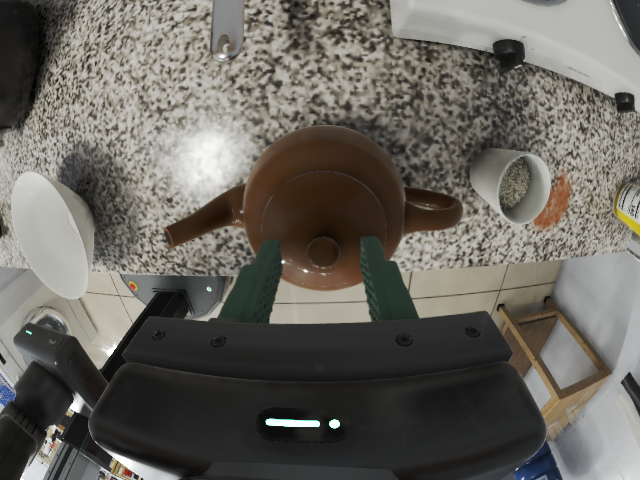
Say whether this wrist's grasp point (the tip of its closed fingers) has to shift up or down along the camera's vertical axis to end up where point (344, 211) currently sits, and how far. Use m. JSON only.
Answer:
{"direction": "up", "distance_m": 0.025}

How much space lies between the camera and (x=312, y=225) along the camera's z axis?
171 mm

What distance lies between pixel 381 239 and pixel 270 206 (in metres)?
0.077

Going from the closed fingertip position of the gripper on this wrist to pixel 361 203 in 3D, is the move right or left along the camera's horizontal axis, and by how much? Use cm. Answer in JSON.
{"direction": "right", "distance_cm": 2.6}

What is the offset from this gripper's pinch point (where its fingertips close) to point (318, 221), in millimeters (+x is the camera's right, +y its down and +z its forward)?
(-1, -19, 6)

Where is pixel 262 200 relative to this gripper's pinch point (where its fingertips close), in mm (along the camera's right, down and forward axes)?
(-40, -35, 22)

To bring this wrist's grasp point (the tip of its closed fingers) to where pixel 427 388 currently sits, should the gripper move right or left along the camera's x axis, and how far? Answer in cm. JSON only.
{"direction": "right", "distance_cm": 2.3}

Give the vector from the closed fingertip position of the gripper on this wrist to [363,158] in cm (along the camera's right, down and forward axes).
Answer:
(2.8, -6.2, 1.3)

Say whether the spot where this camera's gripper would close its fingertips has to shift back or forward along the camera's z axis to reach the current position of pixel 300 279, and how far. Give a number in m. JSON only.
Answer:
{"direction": "forward", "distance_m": 0.036}

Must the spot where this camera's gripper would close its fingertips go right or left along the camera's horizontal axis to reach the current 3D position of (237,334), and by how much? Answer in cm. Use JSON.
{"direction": "left", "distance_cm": 2.4}

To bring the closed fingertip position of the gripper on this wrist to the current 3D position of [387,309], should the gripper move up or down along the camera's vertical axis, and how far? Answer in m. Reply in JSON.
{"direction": "down", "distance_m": 0.018}

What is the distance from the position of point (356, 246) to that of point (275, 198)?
0.200ft

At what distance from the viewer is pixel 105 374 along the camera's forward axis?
60.4cm

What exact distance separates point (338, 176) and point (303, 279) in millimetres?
78

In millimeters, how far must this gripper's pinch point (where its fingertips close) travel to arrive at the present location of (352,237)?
25

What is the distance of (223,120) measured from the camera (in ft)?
0.860

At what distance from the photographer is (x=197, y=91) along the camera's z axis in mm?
247

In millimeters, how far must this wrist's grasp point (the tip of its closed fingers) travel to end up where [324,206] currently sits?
29

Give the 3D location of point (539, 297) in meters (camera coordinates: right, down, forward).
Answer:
(1.373, 0.360, 1.322)

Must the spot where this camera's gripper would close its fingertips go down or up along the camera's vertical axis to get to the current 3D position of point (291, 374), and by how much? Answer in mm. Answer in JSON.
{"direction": "down", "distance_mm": 24}
